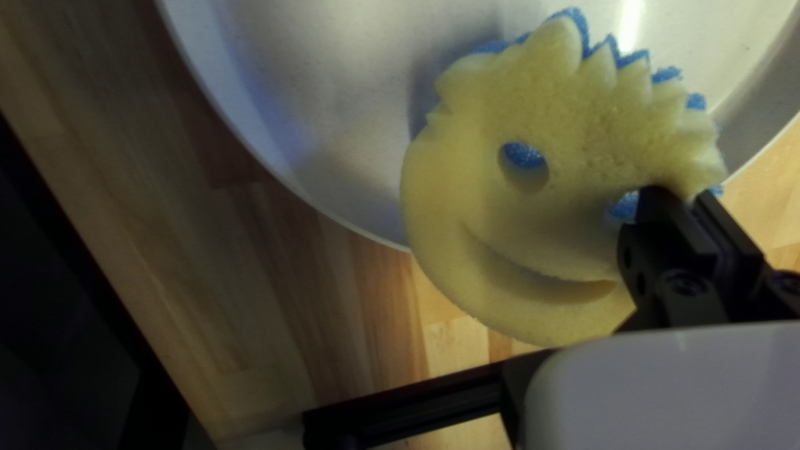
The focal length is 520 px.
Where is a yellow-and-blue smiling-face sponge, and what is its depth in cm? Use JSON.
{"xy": [465, 202], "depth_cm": 15.8}
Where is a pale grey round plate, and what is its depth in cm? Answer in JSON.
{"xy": [319, 68], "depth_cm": 17.7}
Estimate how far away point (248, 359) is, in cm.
24.7
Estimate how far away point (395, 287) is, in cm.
24.6
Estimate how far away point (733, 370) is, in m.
0.07
